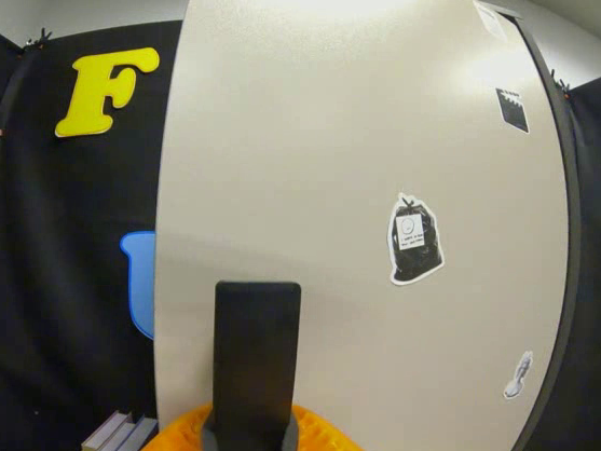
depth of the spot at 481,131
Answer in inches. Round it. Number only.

8

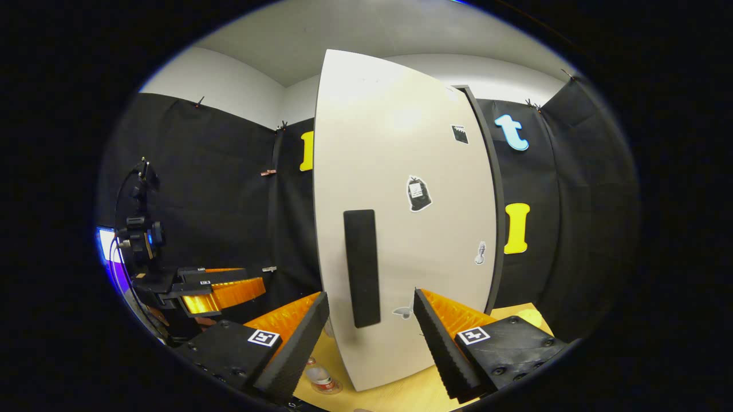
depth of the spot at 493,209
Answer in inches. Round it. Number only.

11

